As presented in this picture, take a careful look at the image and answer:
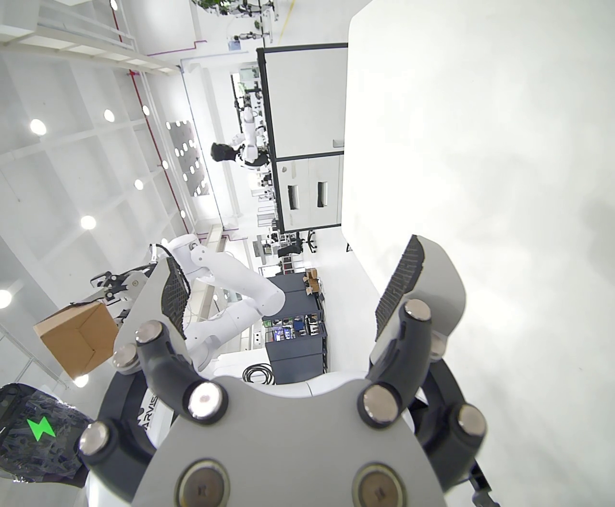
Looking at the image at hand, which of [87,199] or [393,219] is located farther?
[87,199]

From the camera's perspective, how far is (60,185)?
3.159 meters

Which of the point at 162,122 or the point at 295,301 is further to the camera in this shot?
the point at 162,122

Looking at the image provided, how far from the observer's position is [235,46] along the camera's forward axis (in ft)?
14.827

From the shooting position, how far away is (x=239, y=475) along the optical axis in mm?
46

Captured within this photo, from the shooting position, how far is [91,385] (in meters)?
3.204

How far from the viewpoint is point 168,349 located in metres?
0.073

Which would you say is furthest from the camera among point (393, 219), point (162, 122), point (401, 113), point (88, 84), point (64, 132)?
point (162, 122)

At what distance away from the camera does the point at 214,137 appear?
565.2 cm

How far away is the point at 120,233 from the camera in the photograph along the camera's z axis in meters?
4.150

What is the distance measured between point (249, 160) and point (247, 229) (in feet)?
13.331

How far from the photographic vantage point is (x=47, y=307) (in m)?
2.836

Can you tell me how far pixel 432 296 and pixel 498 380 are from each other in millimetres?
293

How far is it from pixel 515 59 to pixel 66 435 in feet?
2.871

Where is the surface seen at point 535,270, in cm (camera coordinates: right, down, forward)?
(22.2, 2.4, 20.3)

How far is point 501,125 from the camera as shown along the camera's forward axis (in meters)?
0.215

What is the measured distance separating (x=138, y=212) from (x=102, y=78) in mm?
2502

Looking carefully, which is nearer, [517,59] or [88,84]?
[517,59]

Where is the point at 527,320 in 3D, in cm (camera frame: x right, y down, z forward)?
(22.8, 7.6, 21.4)

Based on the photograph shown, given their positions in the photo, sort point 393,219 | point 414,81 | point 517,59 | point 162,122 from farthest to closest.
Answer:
point 162,122, point 393,219, point 414,81, point 517,59

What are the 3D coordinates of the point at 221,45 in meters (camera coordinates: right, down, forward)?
(-1.599, -4.081, 4.514)

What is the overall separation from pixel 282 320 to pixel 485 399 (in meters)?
4.120

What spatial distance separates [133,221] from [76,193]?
3.537 feet
